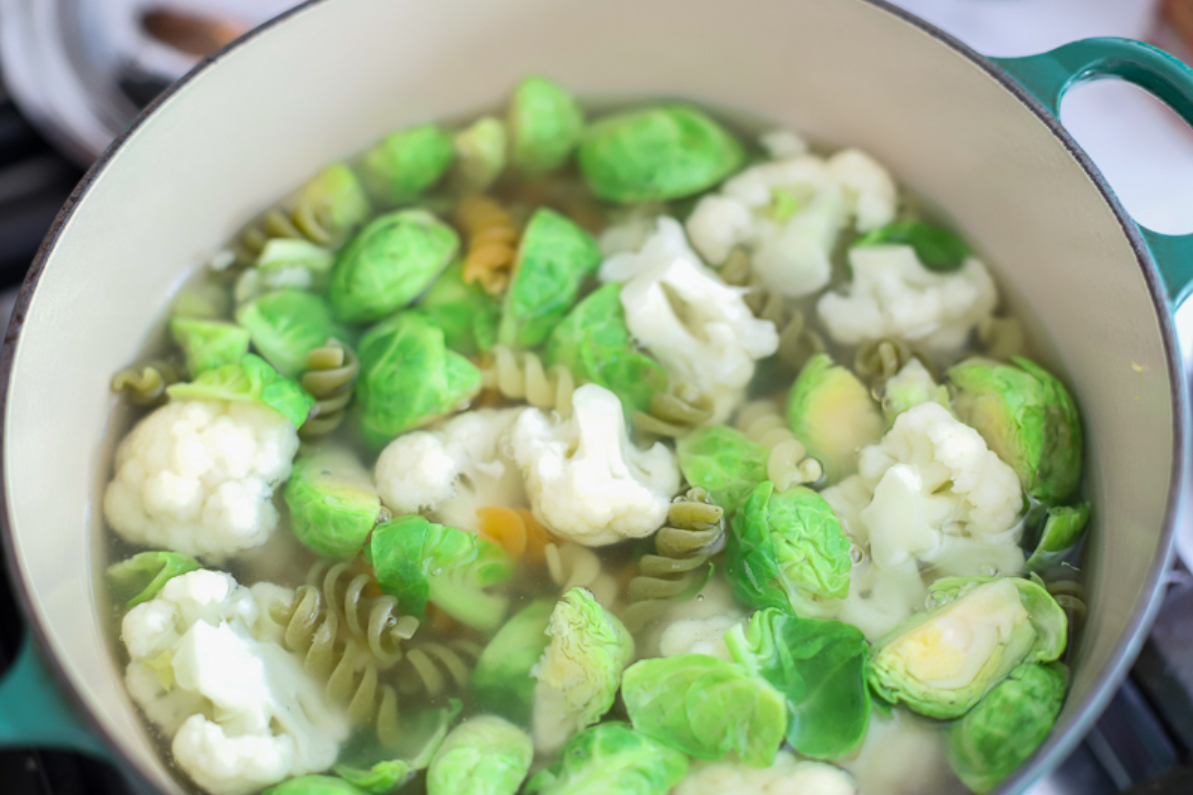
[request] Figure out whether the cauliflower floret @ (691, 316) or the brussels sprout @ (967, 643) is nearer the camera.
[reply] The brussels sprout
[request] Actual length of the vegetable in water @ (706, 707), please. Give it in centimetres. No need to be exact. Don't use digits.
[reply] Three centimetres
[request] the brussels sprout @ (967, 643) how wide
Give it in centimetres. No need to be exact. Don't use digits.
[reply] Two centimetres
